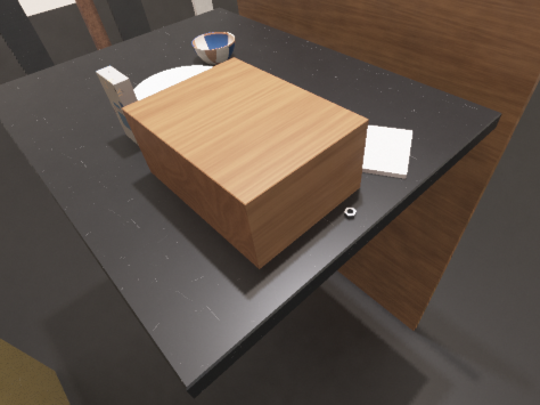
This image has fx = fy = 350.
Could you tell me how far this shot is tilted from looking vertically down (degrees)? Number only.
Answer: 44
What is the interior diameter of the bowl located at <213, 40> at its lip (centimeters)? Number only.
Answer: 8.5
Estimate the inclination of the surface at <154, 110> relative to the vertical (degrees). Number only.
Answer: 90
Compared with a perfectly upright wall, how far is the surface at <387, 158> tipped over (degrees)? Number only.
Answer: 90
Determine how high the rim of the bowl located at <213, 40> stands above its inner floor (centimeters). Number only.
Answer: 3.2
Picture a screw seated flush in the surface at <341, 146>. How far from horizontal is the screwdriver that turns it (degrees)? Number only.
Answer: 1
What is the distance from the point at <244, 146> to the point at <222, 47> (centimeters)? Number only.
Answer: 42.7
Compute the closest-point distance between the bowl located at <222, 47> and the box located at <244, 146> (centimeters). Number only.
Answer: 20.4
